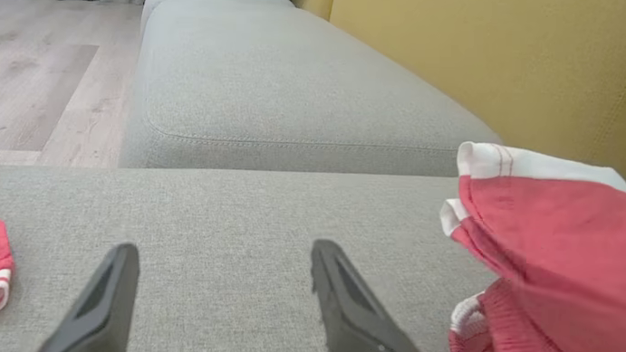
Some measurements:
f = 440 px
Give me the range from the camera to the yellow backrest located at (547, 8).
742 millimeters
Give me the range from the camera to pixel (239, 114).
591 millimeters
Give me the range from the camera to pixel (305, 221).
331 millimeters
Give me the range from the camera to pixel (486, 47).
850 millimeters
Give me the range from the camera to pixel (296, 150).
587 millimeters
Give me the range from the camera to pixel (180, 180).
375 millimeters
